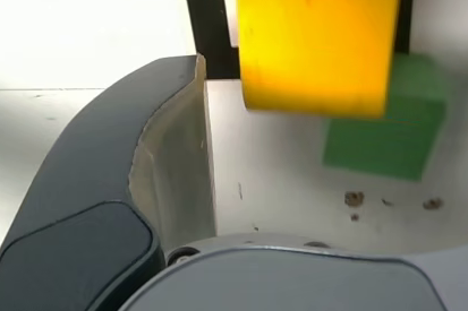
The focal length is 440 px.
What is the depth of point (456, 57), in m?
0.190
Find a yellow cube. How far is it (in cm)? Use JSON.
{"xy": [315, 1], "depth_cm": 11.8}
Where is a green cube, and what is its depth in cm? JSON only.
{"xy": [391, 145], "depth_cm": 22.1}
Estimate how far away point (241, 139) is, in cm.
24.3
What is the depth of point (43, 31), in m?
0.237
